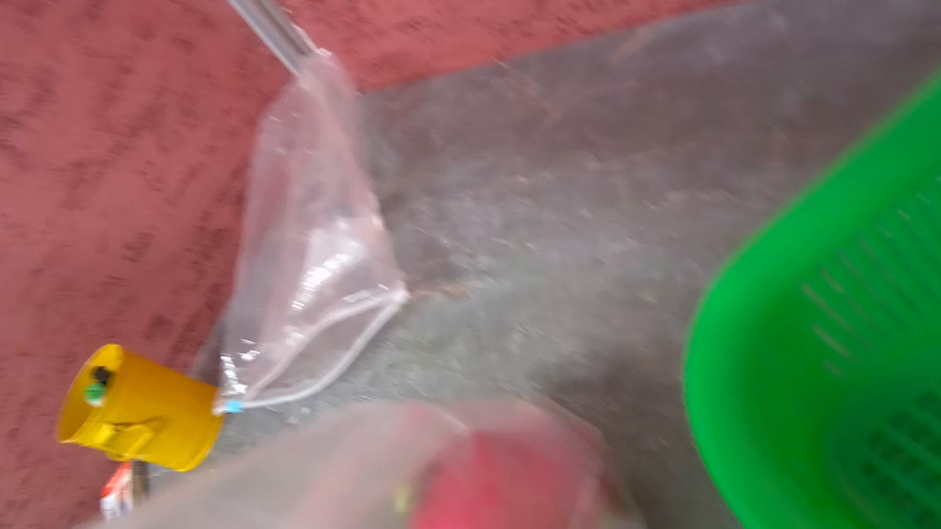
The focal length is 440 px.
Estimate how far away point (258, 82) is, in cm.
64.0
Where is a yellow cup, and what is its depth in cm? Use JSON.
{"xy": [143, 407], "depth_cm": 41.8}
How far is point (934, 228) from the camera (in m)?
0.157
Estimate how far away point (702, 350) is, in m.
0.153
